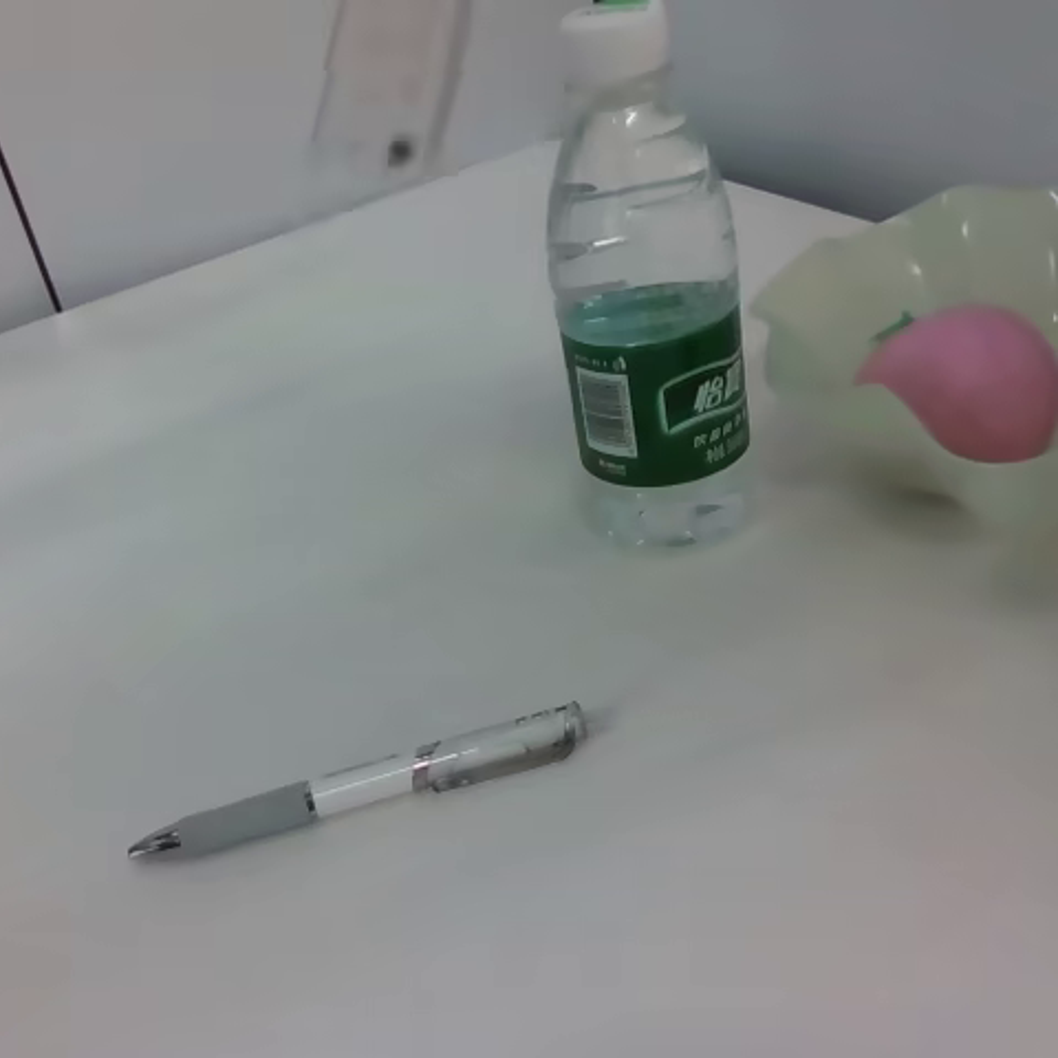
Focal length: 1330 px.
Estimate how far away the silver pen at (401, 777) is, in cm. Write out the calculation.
Actual size ~ 13.9 cm
Edge pixels: (128, 856), (586, 725)
Size in the image = sqrt((586 - 128)**2 + (856 - 725)**2) = 476 px
Depth = focal length * actual size / size in the image = 1330 * 13.9 / 476 = 38.8 cm
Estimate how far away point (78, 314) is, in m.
0.826
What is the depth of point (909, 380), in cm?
43.3
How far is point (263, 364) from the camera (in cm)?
69.4
